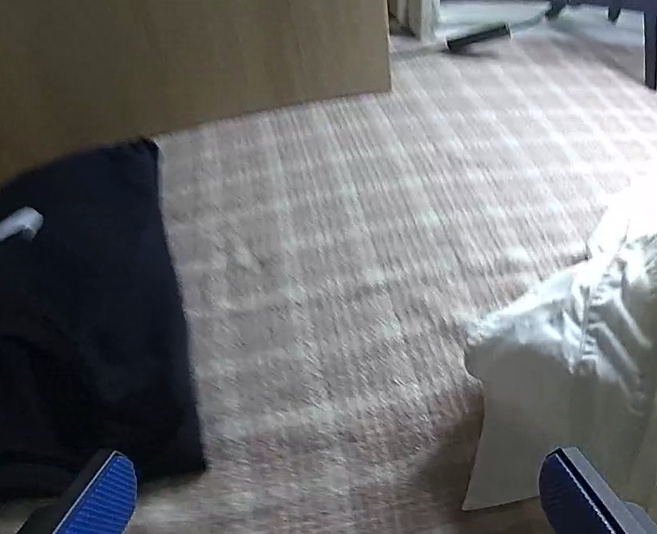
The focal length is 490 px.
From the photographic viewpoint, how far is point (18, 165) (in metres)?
0.408

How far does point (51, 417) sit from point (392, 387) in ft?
0.627

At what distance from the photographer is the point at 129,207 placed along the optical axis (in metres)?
0.320

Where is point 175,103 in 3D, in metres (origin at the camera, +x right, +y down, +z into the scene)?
(-0.137, -0.149, 0.412)

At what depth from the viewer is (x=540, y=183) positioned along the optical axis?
1.155 ft

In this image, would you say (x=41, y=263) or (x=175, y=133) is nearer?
(x=41, y=263)

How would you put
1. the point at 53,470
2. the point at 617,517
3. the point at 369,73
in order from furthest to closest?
the point at 369,73
the point at 53,470
the point at 617,517

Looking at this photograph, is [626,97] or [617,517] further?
[626,97]

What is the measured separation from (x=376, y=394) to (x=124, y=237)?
187mm

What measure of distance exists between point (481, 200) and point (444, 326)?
11.3 cm

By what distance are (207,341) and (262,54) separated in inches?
10.14

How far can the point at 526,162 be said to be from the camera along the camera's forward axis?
0.369m

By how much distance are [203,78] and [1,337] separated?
0.272 metres

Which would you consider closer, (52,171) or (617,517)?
(617,517)

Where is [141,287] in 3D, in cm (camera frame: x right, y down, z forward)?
(-11.0, 1.1, 27.4)

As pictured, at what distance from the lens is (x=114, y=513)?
93 mm

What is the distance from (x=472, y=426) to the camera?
24.0 centimetres

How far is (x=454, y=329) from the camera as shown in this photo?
278mm

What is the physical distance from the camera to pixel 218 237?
0.340 metres

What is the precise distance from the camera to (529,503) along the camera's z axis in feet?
0.689

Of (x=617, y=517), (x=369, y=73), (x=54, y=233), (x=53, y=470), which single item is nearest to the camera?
(x=617, y=517)

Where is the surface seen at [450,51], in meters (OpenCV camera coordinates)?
(0.132, -0.240, 0.494)

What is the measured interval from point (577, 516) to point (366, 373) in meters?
0.187
